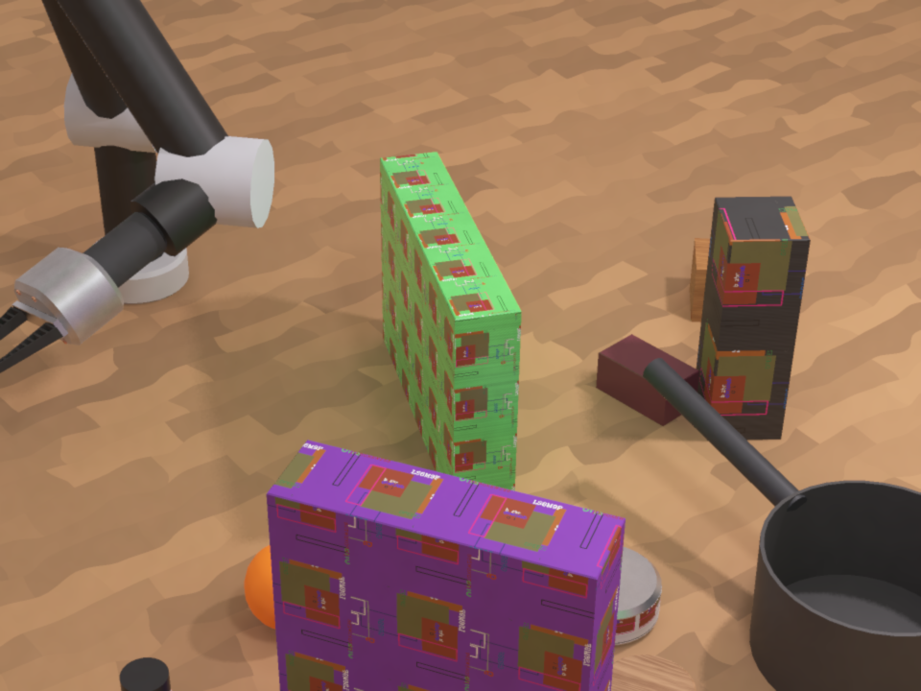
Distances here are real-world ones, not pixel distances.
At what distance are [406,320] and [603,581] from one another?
22.24 inches

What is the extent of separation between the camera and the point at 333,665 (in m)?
1.045

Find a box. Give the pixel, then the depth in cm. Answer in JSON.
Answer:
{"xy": [629, 382], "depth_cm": 150.2}

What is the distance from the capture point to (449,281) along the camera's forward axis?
1324mm

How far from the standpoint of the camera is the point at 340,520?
975 millimetres

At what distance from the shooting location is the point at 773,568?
4.223ft

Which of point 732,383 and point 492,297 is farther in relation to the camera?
point 732,383

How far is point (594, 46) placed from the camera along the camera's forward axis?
2.177m

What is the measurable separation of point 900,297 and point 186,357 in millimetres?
708

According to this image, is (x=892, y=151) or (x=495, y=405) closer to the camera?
(x=495, y=405)

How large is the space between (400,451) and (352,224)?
0.401 metres

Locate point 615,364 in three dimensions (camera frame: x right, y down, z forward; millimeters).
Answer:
(140, 17, 1507)

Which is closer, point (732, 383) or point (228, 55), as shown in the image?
point (732, 383)

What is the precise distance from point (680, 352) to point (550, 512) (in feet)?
2.110

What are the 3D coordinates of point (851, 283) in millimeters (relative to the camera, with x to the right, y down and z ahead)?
(397, -63, 1698)

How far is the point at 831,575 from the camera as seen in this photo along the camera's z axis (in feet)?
4.350

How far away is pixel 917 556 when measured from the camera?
50.87 inches

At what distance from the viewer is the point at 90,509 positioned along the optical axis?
1390mm
